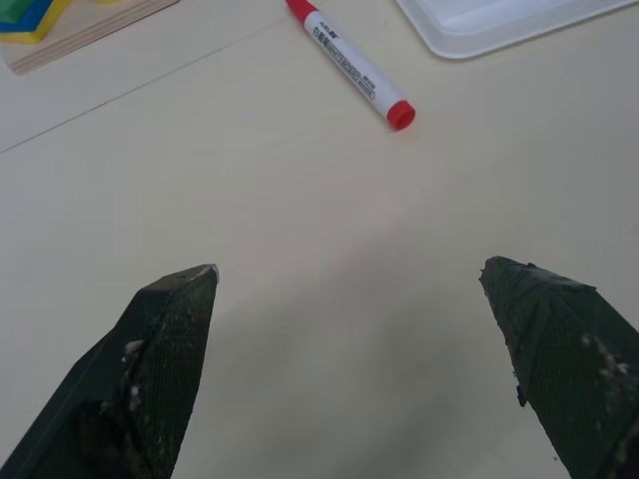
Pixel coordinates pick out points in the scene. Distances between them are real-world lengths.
Distance of the spot at (450, 57) relative to the spot at (399, 355)?
Answer: 6.9 inches
What's the 3D distance the spot at (561, 278) to the spot at (97, 103)?
Answer: 10.8 inches
Find the distance between the spot at (123, 327) and the camera.
Answer: 2.7 inches
Which has more distance from the camera: the spot at (561, 278) or the spot at (450, 57)?
Answer: the spot at (450, 57)
what is distance of the spot at (165, 366) to the camera
Answer: 2.7 inches
The spot at (532, 333) nearer to the lens than the spot at (399, 355)? True or false?
Answer: true
what is distance of the spot at (97, 103) to the camera
Answer: 9.9 inches
